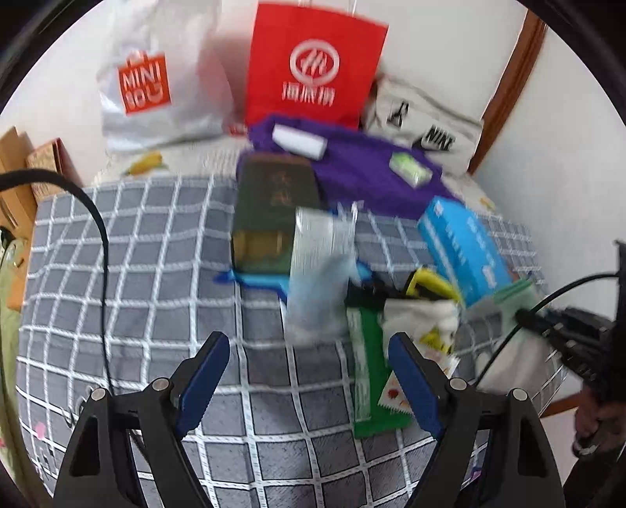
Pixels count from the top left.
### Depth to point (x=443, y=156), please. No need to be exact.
around 45 cm

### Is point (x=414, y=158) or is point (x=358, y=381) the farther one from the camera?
point (x=414, y=158)

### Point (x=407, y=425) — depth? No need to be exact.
around 17 cm

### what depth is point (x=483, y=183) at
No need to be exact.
around 63 cm

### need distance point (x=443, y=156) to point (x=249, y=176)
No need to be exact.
around 48 cm

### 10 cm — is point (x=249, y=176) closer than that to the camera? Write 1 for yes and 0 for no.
0

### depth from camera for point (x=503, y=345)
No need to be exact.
around 16 cm

